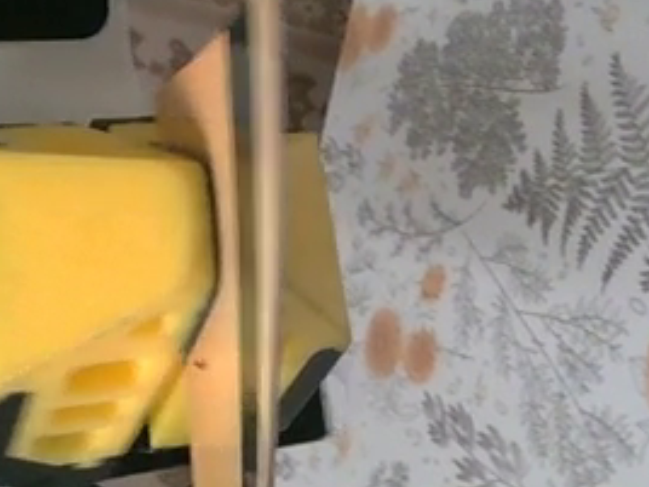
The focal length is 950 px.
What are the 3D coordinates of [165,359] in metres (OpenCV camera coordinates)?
(-0.021, 0.015, 0.125)

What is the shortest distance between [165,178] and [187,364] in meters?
0.030

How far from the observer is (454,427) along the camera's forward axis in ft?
1.535

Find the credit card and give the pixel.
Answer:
[245,299]

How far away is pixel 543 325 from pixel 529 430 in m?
0.046

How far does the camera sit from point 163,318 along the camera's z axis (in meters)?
0.114

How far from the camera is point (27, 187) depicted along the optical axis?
11.1cm

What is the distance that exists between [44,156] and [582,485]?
1.065 feet

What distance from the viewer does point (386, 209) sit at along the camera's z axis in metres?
0.562

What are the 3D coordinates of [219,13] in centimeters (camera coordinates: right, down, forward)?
(-7.7, -16.6, 68.2)

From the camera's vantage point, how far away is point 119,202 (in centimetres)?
11.0

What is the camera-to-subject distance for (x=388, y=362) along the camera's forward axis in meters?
0.531

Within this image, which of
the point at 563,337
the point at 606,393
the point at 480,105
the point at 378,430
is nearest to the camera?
the point at 606,393

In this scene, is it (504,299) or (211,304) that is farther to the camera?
(504,299)

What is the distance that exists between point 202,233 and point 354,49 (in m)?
0.540

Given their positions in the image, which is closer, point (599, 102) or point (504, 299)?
point (599, 102)

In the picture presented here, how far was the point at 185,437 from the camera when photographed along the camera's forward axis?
149mm

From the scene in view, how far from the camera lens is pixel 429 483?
0.479 m
